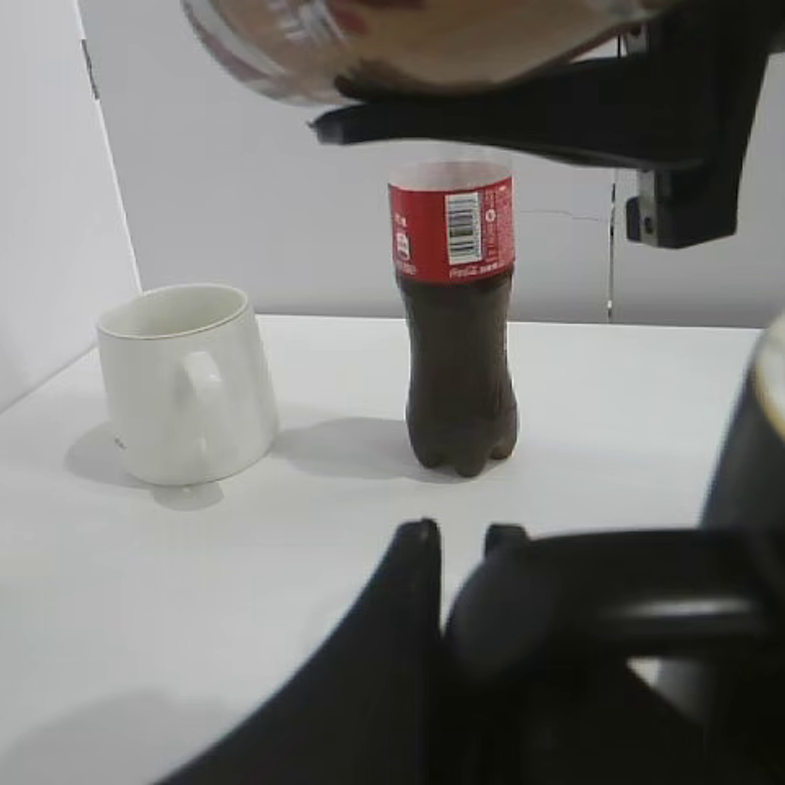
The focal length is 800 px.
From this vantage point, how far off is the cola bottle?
40.2 cm, roughly.
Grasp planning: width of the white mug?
8.4 cm, roughly.
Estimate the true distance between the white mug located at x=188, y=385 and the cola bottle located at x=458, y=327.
They're about 14.0 cm apart.
